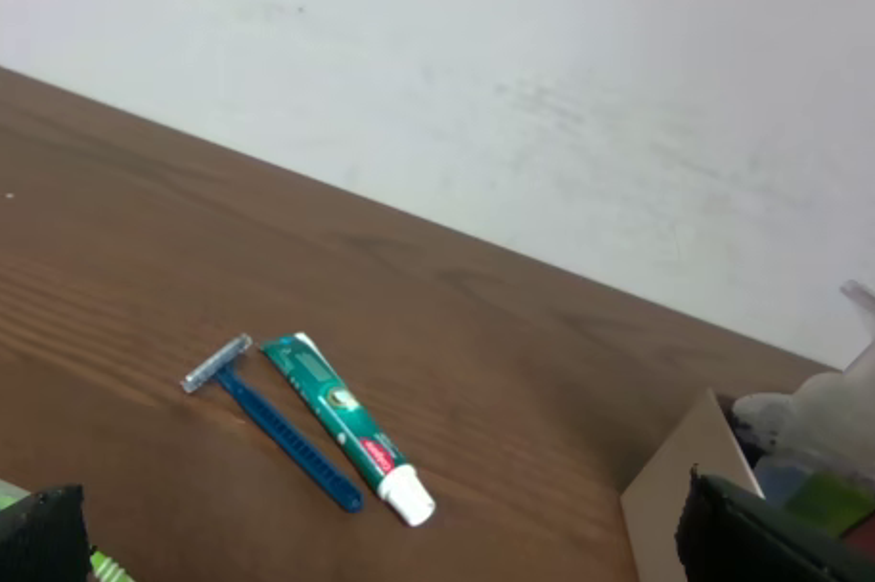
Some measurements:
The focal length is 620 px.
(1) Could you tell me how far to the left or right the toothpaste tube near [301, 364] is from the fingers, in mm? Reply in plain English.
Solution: 42 mm to the left.
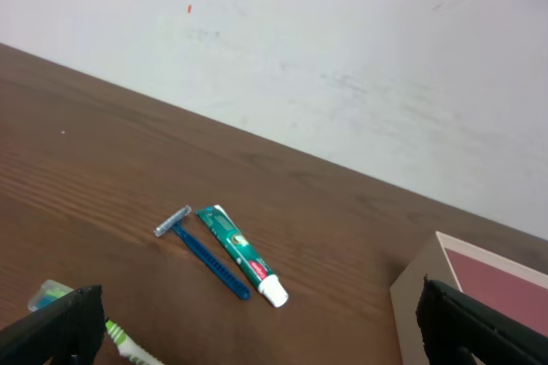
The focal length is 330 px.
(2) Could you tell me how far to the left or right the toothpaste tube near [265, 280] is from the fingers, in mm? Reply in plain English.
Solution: 9 mm to the right.
